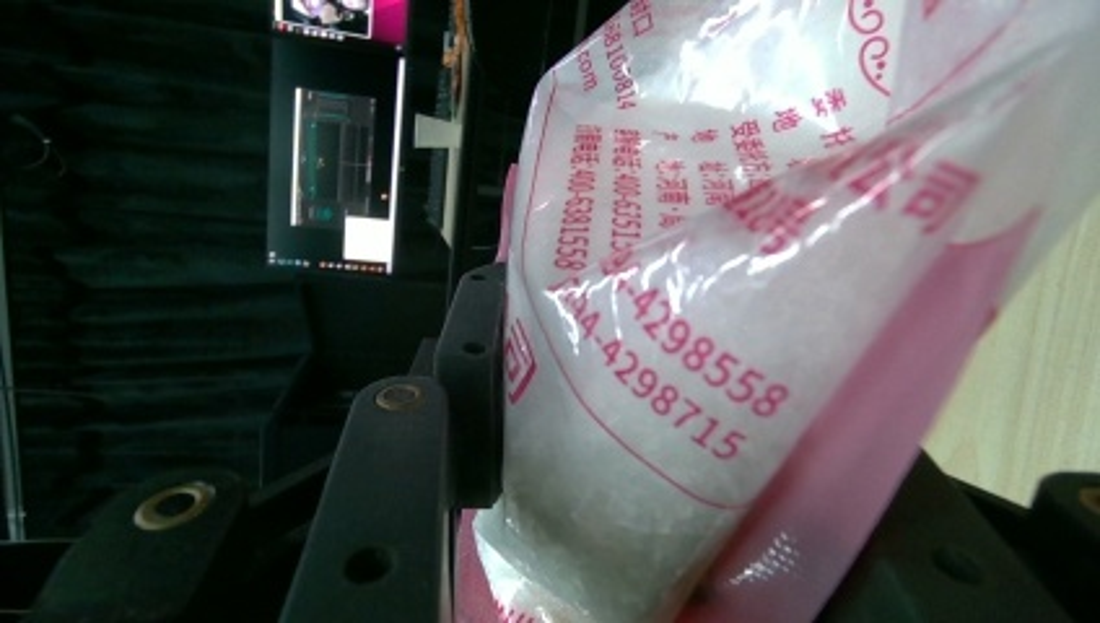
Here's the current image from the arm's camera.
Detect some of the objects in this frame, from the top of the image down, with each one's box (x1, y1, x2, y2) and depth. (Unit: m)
1. black curtain: [0, 0, 309, 537]; 2.103 m
2. computer monitor: [267, 36, 405, 275]; 1.814 m

